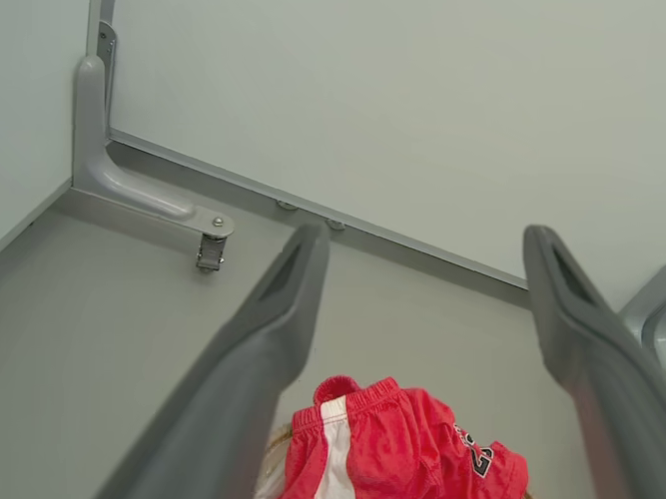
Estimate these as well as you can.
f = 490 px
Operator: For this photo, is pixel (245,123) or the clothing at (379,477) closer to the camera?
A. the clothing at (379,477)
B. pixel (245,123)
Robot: A.
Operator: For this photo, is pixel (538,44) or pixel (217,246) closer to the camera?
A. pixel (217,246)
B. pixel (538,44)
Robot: B.
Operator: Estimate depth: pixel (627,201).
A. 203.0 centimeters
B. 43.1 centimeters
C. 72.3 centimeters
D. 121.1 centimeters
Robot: C.
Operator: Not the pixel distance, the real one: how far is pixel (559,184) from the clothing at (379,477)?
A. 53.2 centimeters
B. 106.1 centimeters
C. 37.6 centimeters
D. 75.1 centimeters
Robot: A.
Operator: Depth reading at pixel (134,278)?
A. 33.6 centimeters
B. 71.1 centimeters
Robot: B.
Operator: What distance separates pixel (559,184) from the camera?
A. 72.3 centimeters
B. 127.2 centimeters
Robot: A.
